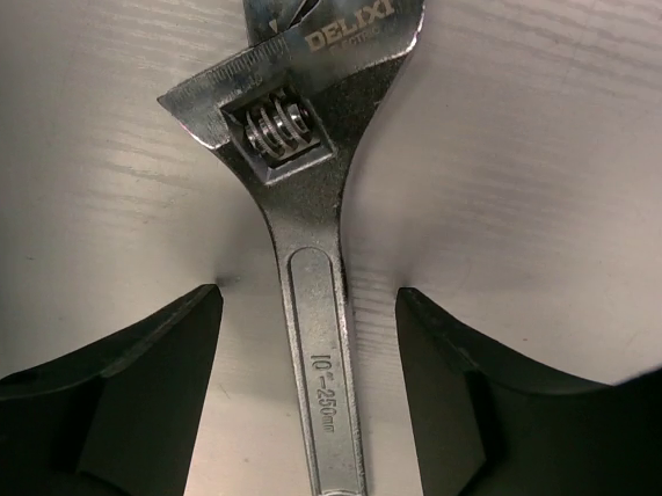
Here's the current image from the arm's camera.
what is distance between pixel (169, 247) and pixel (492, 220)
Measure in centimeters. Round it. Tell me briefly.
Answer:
Straight line: 10cm.
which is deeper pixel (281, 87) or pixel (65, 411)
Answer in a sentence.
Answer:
It's pixel (281, 87).
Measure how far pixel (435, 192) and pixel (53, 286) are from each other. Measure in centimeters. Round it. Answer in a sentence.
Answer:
I get 13cm.
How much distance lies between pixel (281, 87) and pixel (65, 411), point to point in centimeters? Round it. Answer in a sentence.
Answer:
I get 8cm.
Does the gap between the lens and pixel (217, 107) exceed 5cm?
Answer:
Yes.
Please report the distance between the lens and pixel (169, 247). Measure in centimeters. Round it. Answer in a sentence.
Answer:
I'd estimate 14cm.
